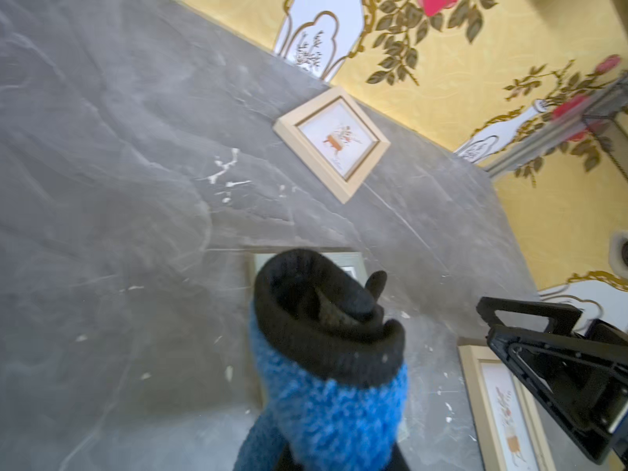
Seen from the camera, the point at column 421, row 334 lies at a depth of 37.4 centimeters.
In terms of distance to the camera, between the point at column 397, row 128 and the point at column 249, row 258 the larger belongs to the point at column 397, row 128.
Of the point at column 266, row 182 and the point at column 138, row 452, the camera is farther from the point at column 266, row 182.
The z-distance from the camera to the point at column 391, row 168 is 50.4 centimeters.
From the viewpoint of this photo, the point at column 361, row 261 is 36.5 centimeters away.
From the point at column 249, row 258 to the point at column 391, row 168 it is 34.2 centimeters.
